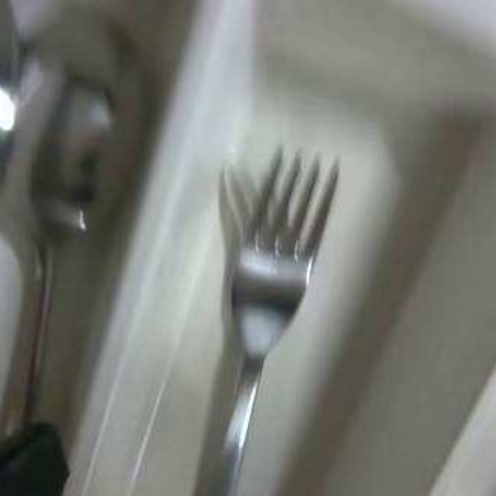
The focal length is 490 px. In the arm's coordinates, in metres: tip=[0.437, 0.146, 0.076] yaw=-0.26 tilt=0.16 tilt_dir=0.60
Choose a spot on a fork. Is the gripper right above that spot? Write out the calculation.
Fork: pixel (281, 242)
Spot straight below the gripper: (266, 301)
Offset right in the picture ≈ 0.005 m
Offset up in the picture ≈ 0.020 m
Picture right, in the arm's axes = (cos(yaw), sin(yaw)) = (cos(-0.26), sin(-0.26)) = (0.966, -0.257)
Picture up, in the arm's axes = (-sin(yaw), cos(yaw)) = (0.257, 0.966)
Move = offset right · picture right + offset up · picture up = 0.005 · (0.966, -0.257) + 0.020 · (0.257, 0.966) = (0.010, 0.018) m
New position = tip + move = (0.437, 0.146) + (0.010, 0.018) = (0.447, 0.164) m
Distance to move = √(0.010² + 0.018²) = 0.021 m
Lined up (within 0.02 m)? 0.021 ≥ 0.02, so no
